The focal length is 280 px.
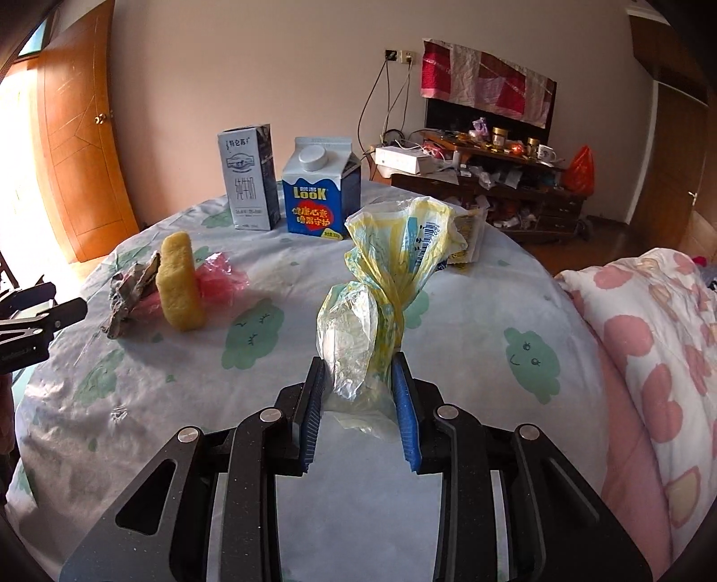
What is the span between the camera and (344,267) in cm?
26.6

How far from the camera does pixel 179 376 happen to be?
16.9cm

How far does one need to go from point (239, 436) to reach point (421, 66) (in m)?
1.811

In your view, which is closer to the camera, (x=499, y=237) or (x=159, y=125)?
(x=499, y=237)

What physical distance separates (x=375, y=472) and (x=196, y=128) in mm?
1831

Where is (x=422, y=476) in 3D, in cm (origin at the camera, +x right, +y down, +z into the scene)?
(3.6, 9.7, 12.1)

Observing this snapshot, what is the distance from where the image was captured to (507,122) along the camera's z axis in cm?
127.3

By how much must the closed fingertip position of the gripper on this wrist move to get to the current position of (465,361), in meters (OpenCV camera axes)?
(0.076, 0.011, 0.049)

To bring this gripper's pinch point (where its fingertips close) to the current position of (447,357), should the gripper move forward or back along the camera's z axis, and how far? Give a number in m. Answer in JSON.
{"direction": "forward", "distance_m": 0.053}

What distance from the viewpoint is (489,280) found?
241 millimetres

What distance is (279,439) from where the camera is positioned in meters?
0.069

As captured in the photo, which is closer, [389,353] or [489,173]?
[389,353]

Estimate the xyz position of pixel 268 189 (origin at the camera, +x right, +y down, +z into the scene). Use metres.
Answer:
(-0.104, -0.126, 0.308)

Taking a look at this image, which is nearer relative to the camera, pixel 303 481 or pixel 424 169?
pixel 303 481

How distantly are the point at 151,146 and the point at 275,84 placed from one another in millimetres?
882

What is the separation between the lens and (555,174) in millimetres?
1265

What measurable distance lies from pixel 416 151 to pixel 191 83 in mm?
1376

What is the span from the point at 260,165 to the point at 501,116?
167.5 cm

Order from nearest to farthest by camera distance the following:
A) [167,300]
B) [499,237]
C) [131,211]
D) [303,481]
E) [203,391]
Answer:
[303,481] → [203,391] → [167,300] → [499,237] → [131,211]

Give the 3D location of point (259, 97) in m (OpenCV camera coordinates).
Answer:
(-0.540, -1.114, 1.212)

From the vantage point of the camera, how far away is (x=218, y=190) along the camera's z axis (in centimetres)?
154.1

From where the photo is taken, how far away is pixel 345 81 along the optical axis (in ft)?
4.014

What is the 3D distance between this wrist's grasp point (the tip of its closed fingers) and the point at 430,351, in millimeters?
79

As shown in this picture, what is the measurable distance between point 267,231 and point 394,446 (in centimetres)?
28.5

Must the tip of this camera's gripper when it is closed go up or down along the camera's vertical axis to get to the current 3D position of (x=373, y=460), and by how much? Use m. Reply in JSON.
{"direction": "down", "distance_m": 0.054}

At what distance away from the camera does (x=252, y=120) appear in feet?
4.264

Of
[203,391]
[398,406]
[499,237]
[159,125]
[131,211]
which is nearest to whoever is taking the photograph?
[398,406]
